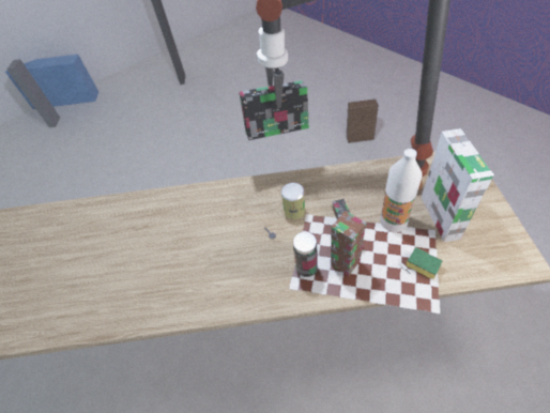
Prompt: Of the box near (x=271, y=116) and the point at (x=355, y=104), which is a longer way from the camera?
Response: The point at (x=355, y=104).

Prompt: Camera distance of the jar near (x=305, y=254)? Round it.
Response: ~100 centimetres.

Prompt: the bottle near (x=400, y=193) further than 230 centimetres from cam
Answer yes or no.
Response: No.

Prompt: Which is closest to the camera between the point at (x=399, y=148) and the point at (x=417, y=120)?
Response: The point at (x=417, y=120).

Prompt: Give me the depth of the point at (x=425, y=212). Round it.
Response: ~120 centimetres.

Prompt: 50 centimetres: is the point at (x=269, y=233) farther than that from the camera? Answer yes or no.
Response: Yes.

